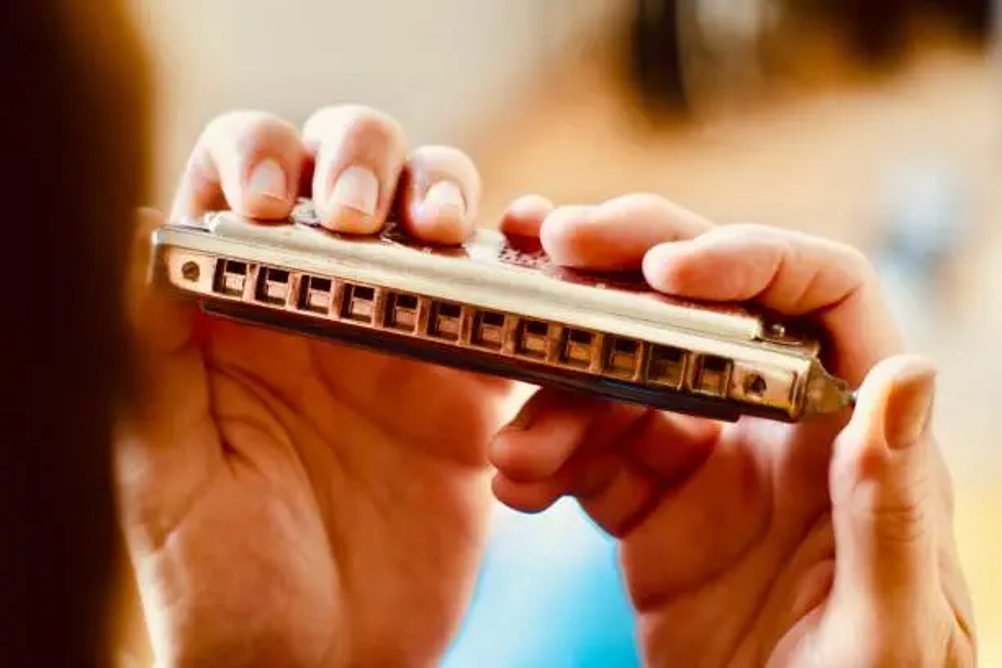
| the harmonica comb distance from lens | 0.38 meters |
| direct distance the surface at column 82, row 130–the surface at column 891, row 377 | 0.16 meters |
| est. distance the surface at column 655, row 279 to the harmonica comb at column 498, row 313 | 0.04 meters |
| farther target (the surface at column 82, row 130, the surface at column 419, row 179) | The surface at column 419, row 179 |
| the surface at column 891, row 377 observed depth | 0.36 meters |
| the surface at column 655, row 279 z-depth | 0.40 meters |
